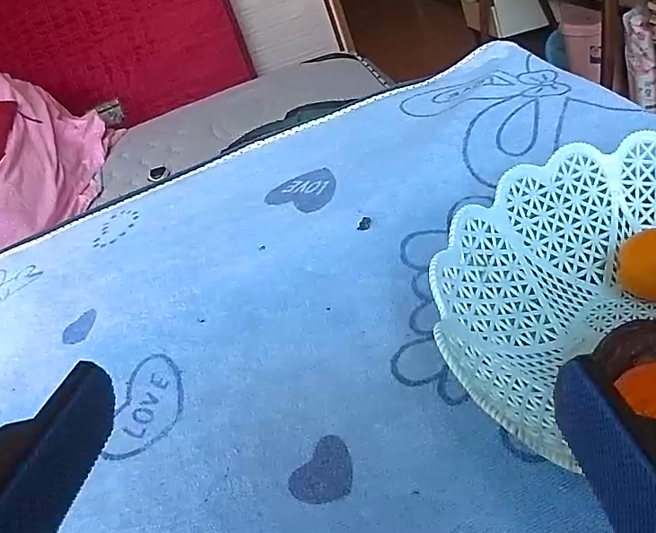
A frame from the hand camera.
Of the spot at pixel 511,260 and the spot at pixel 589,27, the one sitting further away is the spot at pixel 589,27.
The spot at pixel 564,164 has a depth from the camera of twenty-seven centimetres.
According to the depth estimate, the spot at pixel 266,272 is thirty-eight centimetres from the camera.
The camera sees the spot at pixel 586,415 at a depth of ten centimetres.
